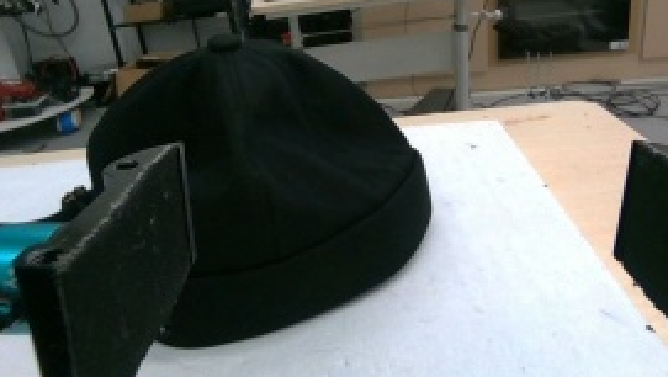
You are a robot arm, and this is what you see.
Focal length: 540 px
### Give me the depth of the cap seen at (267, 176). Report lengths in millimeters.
217 millimeters

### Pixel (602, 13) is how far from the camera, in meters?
2.378 meters

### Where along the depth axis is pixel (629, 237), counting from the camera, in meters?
0.099 meters

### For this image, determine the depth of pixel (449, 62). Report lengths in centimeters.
194.3 centimeters

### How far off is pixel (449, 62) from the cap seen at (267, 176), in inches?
72.6 inches

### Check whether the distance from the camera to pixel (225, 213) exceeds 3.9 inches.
yep

